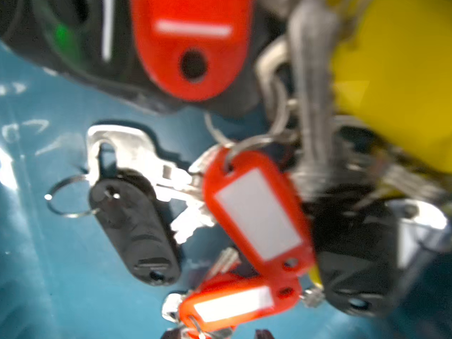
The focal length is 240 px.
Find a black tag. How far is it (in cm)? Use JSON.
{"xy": [136, 229], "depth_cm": 7.9}
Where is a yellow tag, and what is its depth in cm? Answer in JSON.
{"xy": [428, 81], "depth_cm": 4.5}
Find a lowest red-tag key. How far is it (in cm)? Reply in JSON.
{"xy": [233, 303], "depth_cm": 9.0}
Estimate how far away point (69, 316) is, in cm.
12.0
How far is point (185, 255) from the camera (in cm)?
9.1
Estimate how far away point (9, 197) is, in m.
0.083
